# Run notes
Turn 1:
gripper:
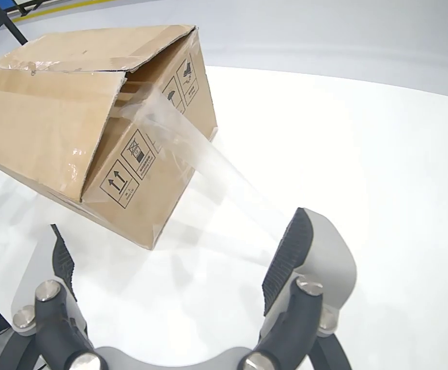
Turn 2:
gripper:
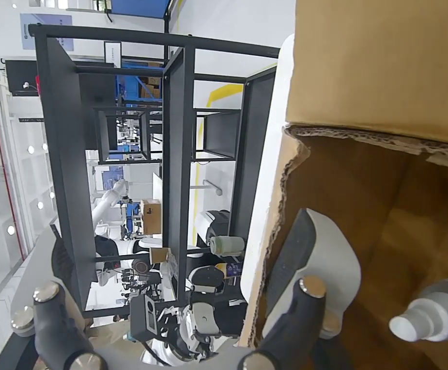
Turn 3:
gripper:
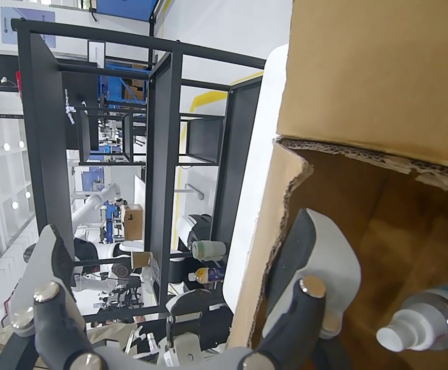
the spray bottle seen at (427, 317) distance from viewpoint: 14 centimetres
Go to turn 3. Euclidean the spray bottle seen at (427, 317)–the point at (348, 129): 12 centimetres
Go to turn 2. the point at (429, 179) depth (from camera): 25 centimetres
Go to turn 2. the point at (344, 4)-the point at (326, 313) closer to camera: the point at (326, 313)
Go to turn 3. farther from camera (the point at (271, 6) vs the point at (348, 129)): the point at (271, 6)
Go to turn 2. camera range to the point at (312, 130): 18 centimetres
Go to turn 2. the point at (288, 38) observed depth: 44 centimetres
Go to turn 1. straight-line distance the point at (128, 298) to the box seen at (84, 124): 24 centimetres
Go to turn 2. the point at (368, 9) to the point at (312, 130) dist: 7 centimetres
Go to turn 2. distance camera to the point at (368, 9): 12 centimetres
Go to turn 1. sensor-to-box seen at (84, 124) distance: 20 centimetres
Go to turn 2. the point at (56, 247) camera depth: 9 centimetres
